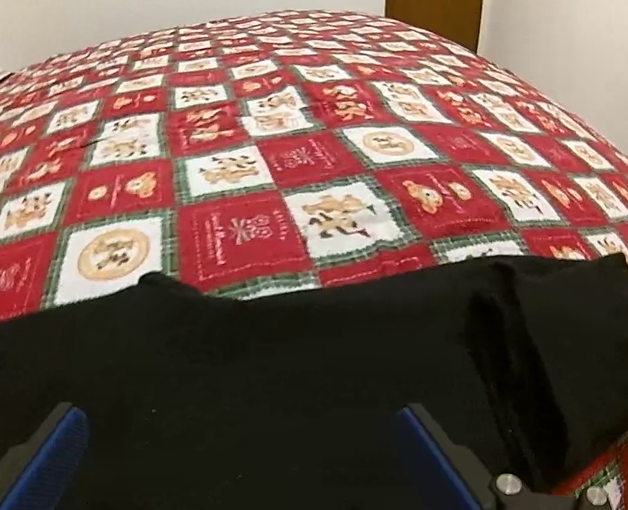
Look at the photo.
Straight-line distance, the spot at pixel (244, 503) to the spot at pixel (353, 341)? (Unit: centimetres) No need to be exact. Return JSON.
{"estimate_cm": 9}
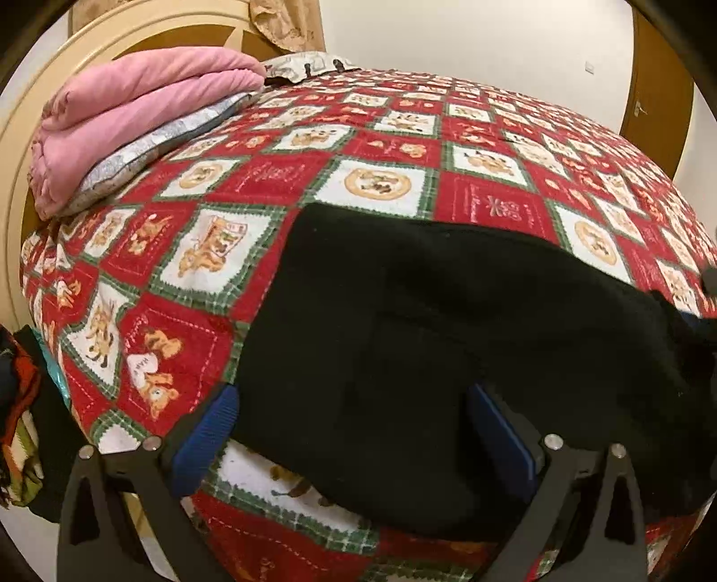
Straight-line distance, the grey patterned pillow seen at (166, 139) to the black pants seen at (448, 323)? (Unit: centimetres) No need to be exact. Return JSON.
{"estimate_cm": 50}
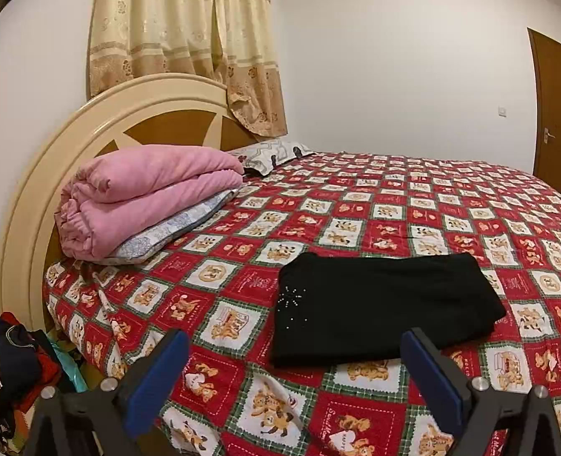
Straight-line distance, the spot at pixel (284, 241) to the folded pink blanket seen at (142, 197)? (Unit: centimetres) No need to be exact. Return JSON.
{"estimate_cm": 35}
